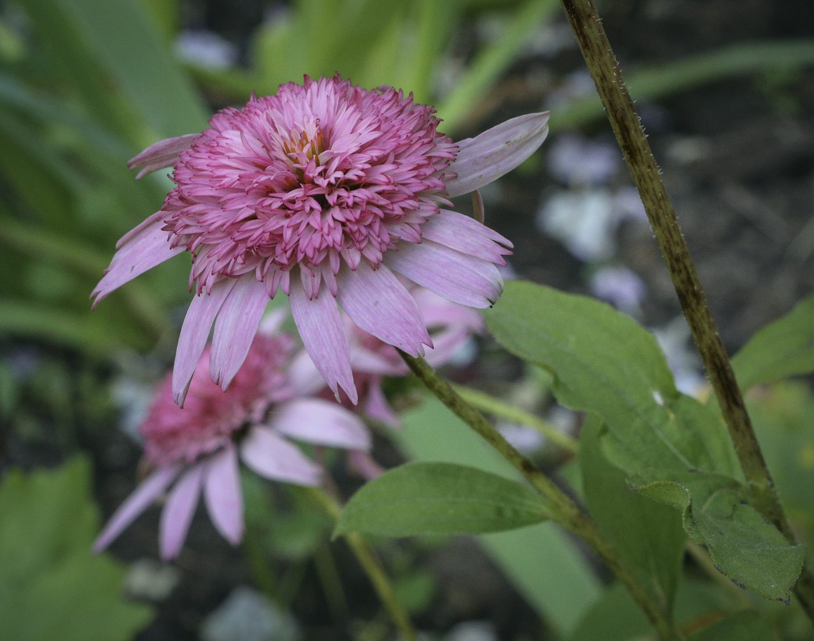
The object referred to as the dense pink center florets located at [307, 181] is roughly 4.9 centimetres long.
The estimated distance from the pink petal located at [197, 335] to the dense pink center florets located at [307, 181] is 3.2 centimetres.
